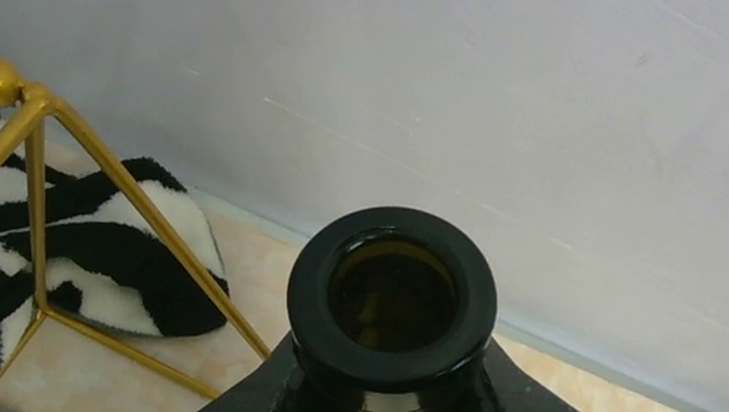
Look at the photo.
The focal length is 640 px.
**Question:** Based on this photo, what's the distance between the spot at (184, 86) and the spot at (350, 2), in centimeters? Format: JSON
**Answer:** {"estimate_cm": 10.7}

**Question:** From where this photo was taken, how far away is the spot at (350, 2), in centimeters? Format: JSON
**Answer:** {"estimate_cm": 25.9}

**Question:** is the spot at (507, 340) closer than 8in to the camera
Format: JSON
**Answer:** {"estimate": false}

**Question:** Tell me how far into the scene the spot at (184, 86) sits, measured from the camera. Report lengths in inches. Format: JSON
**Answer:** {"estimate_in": 12.7}

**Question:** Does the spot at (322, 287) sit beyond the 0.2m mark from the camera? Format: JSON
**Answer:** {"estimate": false}

